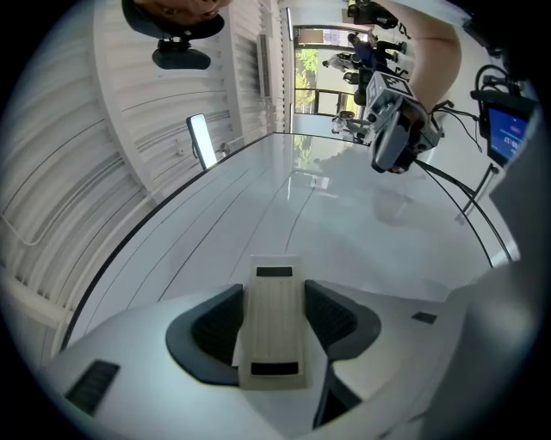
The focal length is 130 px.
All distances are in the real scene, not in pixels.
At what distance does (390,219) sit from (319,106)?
17.920 feet

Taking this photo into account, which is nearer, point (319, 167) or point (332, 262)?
point (332, 262)

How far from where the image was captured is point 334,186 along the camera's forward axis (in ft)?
0.965

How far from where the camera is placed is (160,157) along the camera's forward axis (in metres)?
1.075

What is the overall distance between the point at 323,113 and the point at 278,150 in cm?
511.9

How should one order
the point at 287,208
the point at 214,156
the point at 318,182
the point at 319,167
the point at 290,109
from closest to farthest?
1. the point at 287,208
2. the point at 318,182
3. the point at 319,167
4. the point at 214,156
5. the point at 290,109

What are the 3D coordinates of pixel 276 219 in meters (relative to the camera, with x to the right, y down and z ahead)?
(0.004, 0.006, 0.224)

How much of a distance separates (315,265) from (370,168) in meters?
0.411

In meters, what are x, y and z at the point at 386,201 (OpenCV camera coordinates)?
(0.265, -0.035, 0.252)

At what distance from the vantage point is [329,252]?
17.6cm

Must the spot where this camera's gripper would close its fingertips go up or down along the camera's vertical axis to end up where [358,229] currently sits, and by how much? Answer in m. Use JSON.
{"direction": "up", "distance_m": 0.030}

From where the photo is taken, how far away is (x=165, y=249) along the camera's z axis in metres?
0.182

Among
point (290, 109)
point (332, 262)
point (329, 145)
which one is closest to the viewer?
point (332, 262)

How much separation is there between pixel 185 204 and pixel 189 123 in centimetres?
122.2

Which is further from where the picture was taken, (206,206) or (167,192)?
(167,192)

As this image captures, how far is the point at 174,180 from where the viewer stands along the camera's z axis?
1.285 metres

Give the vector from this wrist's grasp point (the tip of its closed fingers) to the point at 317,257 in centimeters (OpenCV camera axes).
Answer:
(5.1, 0.4, 6.2)

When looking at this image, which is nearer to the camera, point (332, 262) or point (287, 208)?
point (332, 262)

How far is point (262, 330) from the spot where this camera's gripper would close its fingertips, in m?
0.049

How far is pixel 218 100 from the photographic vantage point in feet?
4.993

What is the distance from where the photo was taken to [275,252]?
0.180 m

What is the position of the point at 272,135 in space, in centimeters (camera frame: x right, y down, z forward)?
(-1.3, -48.8, 70.4)

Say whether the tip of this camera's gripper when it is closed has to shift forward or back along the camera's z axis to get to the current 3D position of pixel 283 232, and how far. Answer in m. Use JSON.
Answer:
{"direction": "forward", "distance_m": 0.094}

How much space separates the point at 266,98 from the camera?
8.070 ft

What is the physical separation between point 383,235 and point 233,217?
0.892 feet

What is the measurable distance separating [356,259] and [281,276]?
126 mm

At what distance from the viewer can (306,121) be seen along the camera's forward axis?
4.137 meters
